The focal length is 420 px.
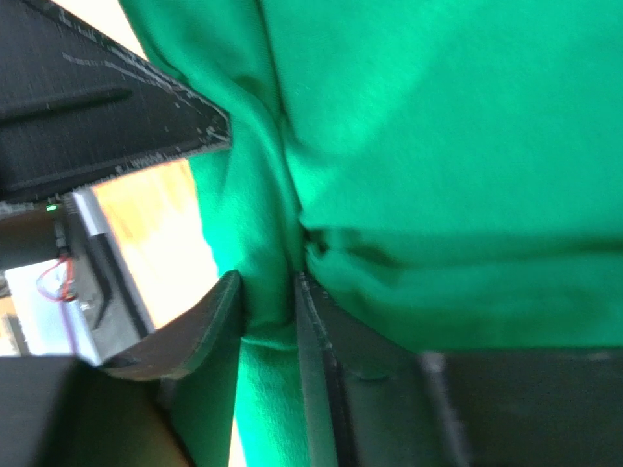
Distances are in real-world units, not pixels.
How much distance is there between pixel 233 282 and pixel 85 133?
0.064 m

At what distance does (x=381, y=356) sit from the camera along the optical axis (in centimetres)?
7.5

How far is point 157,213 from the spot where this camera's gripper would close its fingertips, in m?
0.115

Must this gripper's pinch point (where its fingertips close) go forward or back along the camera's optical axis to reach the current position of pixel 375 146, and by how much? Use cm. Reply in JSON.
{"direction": "back", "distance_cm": 3.6}

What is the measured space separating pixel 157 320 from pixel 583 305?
0.237 metres

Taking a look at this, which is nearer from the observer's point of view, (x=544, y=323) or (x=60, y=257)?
(x=544, y=323)

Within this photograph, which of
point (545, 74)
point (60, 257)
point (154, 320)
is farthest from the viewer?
point (60, 257)

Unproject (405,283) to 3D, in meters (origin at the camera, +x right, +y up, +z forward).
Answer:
(0.025, -0.013, 0.114)

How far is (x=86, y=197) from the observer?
31.9 cm

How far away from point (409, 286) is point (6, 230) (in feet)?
1.152

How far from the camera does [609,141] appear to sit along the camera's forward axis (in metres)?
0.083

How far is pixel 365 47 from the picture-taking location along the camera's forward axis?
0.111 metres

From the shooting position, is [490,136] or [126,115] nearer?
[490,136]

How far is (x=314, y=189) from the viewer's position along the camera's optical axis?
0.127 meters

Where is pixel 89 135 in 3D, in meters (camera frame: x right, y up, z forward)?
(-0.068, 0.030, 0.122)

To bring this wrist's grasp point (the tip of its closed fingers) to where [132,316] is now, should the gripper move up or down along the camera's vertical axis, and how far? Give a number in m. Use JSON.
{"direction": "down", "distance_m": 0.045}

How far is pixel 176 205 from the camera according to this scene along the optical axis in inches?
8.44

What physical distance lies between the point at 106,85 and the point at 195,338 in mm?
84

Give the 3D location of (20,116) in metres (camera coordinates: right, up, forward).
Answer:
(-0.082, 0.033, 0.109)

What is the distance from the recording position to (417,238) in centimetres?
10.9

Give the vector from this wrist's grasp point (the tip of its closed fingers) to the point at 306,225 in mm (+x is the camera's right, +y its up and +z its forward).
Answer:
(13, 19, -17)

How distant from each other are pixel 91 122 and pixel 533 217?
4.77 inches

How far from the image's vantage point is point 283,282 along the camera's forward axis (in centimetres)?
13.6

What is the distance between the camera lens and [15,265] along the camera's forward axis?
33.1 centimetres

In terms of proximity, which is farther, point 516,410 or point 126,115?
point 126,115

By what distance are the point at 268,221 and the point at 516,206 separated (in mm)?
70

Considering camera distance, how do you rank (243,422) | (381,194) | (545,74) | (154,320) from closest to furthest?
1. (545,74)
2. (381,194)
3. (243,422)
4. (154,320)
